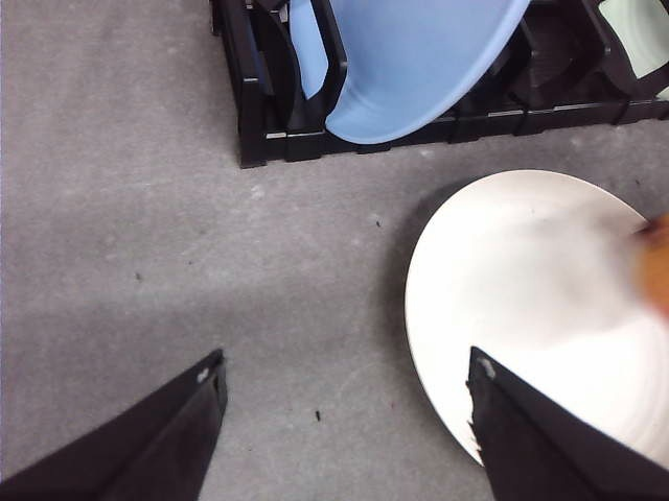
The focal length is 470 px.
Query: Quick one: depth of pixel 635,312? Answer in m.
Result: 0.325 metres.
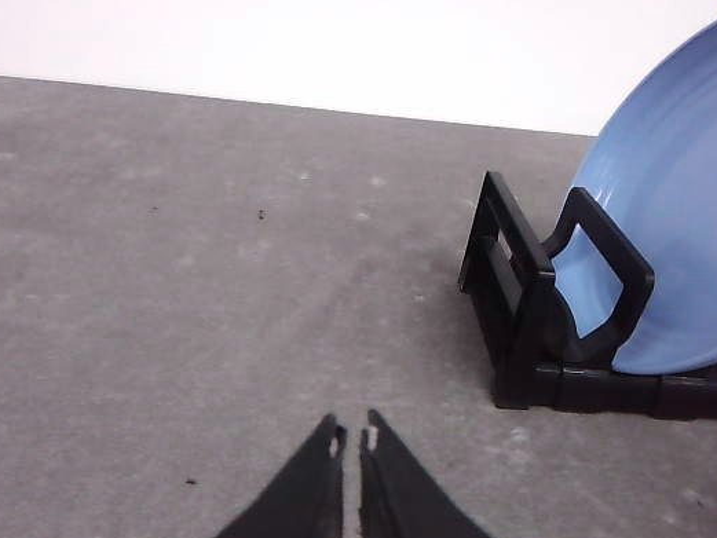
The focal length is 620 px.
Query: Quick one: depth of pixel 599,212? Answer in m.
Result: 0.350 metres.
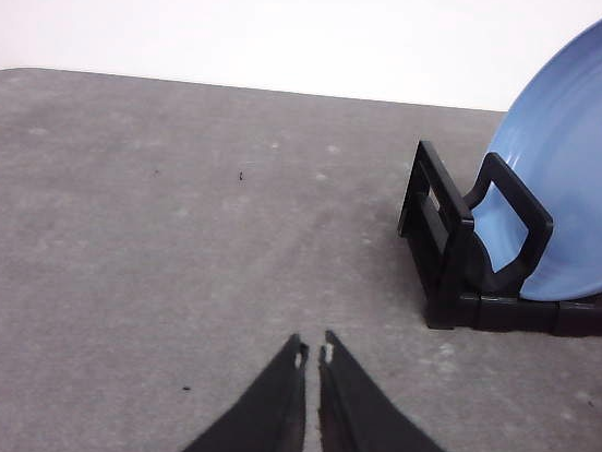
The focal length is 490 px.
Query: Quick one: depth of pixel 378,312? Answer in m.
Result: 0.323 metres.
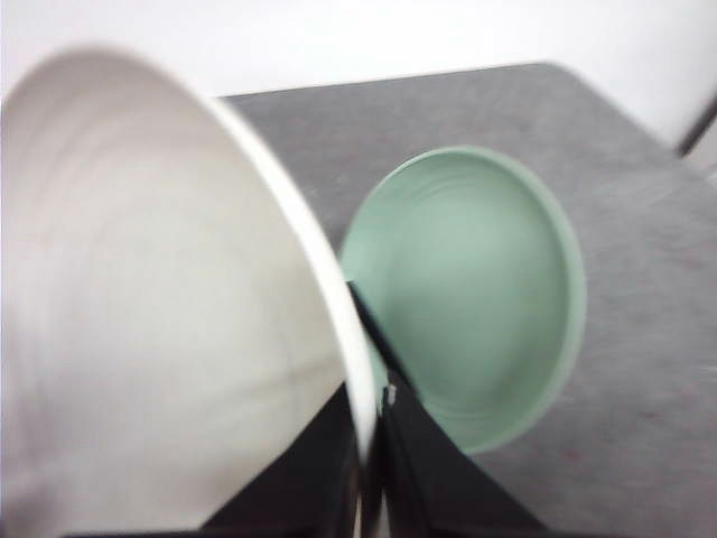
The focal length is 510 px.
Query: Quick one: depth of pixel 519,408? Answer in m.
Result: 0.315 metres.
